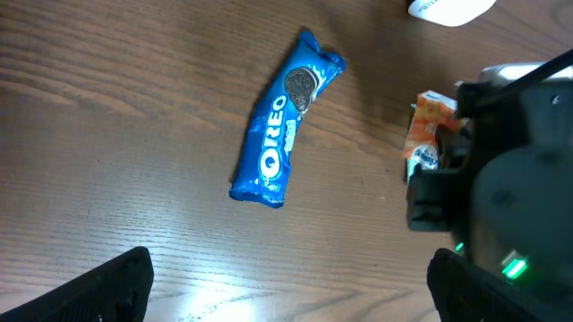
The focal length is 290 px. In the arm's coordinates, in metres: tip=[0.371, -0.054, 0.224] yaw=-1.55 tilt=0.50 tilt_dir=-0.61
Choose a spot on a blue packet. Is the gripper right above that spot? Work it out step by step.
Blue packet: pixel (313, 67)
Going straight down, the gripper lands at: (221, 180)
Offset right in the image ≈ 0.091 m
Offset up in the image ≈ 0.121 m
Image right, in the arm's axes = (cos(yaw), sin(yaw)) = (cos(-1.55), sin(-1.55)) = (0.021, -1.000)
Image up, in the arm's axes = (-sin(yaw), cos(yaw)) = (1.000, 0.021)
Move = offset right × image right + offset up × image up = 0.091 × (0.021, -1.000) + 0.121 × (1.000, 0.021) = (0.123, -0.088) m
New position = tip + move = (0.371, -0.054) + (0.123, -0.088) = (0.494, -0.142) m
Length of the move = √(0.123² + (-0.088)²) = 0.151 m
Lined up (within 0.02 m)? 0.151 ≥ 0.02, so no
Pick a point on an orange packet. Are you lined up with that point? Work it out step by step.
Orange packet: pixel (436, 106)
Going straight down, the gripper lands at: (221, 180)
Offset right in the image ≈ 0.197 m
Offset up in the image ≈ 0.079 m
Image right, in the arm's axes = (cos(yaw), sin(yaw)) = (cos(-1.55), sin(-1.55)) = (0.021, -1.000)
Image up, in the arm's axes = (-sin(yaw), cos(yaw)) = (1.000, 0.021)
Move = offset right × image right + offset up × image up = 0.197 × (0.021, -1.000) + 0.079 × (1.000, 0.021) = (0.083, -0.195) m
New position = tip + move = (0.371, -0.054) + (0.083, -0.195) = (0.454, -0.249) m
Length of the move = √(0.083² + (-0.195)²) = 0.212 m
Lined up (within 0.02 m)? 0.212 ≥ 0.02, so no
